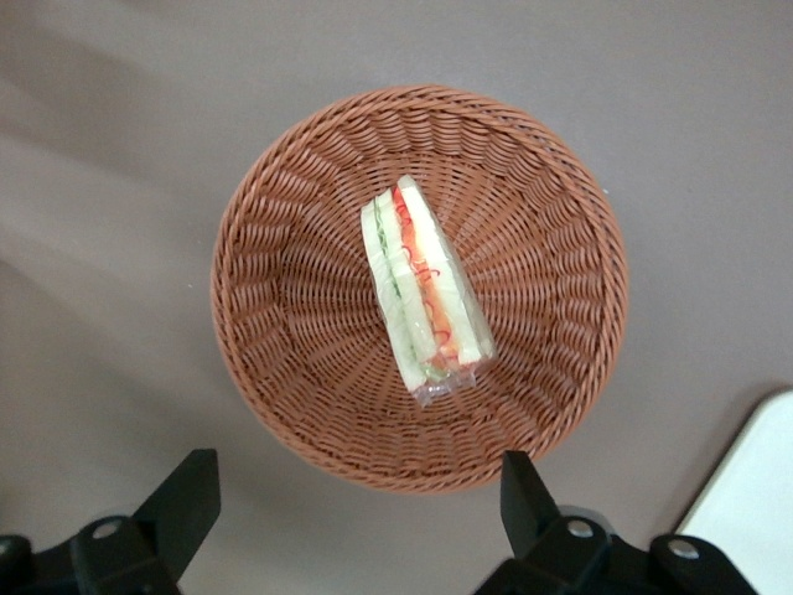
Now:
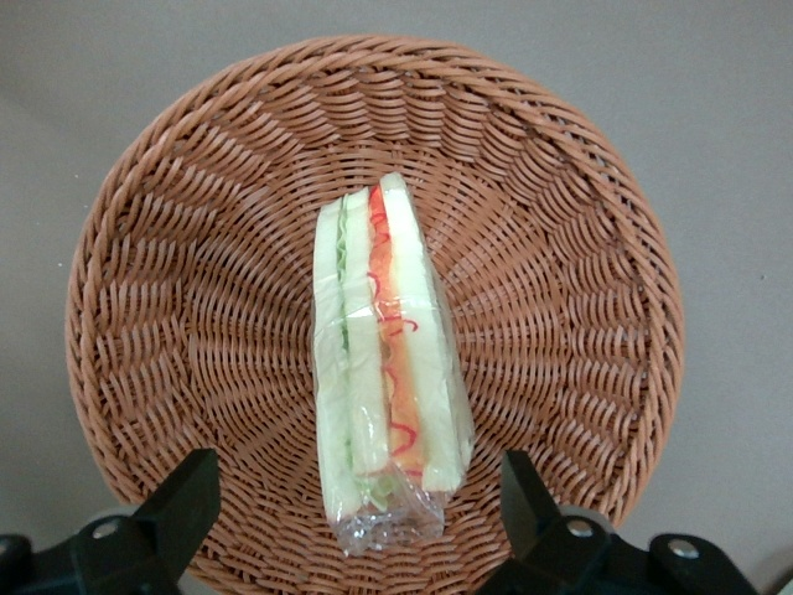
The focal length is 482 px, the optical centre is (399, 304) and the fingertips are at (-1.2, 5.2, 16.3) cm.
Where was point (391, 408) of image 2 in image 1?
[433, 323]
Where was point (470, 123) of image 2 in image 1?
[449, 130]
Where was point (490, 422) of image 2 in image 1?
[507, 333]
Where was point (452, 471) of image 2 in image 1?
[476, 349]
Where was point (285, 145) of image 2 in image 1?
[328, 171]
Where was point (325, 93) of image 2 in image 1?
[349, 133]
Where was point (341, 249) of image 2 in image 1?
[381, 234]
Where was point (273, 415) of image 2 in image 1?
[356, 359]
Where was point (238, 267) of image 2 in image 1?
[312, 261]
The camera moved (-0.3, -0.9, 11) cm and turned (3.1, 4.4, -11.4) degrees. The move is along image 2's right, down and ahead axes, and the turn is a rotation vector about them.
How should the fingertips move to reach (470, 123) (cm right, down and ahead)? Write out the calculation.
Match in image 1: (449, 130)
Lens distortion: small
With the camera's turn undone = (449, 130) rotated by (-3.1, -4.4, 11.4) degrees = (441, 169)
Parallax in y = 169 − 123 = 46 px
Pixels from centre = 169 − 304 = -135 px
Depth = (focal length × move down − pixels from centre × move ahead) / parallax = (482 × (-0.9) − (-135) × 11) / 46 = (-433.8 − (-1485)) / 46 = 1051.2 / 46 = 22.9 cm
Right of the camera = (x − centre x) × depth / focal length = (470 − 399) × 22.9 / 482 = 3.4 cm
Down from the camera = (y − centre y) × depth / focal length = (123 − 304) × 22.9 / 482 = -8.6 cm
From the fingertips = (right, down, depth) − fingertips = (3.4, -8.6, 22.9) − (-1.2, 5.2, 16.3) = (4.6, -13.8, 6.6) cm
If I closed now, would that point be between the fingertips? no
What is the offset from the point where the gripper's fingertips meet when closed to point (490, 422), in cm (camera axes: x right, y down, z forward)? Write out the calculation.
Match in image 1: (507, 333)
Lens distortion: small
With the camera's turn undone = (507, 333) rotated by (-3.1, -4.4, 11.4) degrees = (459, 376)
Parallax in y = 376 − 422 = -46 px
Pixels from centre = 376 − 304 = 72 px
Depth = (focal length × move down − pixels from centre × move ahead) / parallax = (482 × (-0.9) − 72 × 11) / (-46) = (-433.8 − 792) / (-46) = -1225.8 / (-46) = 26.6 cm
Right of the camera = (x − centre x) × depth / focal length = (490 − 399) × 26.6 / 482 = 5.0 cm
Down from the camera = (y − centre y) × depth / focal length = (422 − 304) × 26.6 / 482 = 6.5 cm
From the fingertips = (right, down, depth) − fingertips = (5.0, 6.5, 26.6) − (-1.2, 5.2, 16.3) = (6.2, 1.3, 10.3) cm
If I closed now, would that point be between the fingertips? no
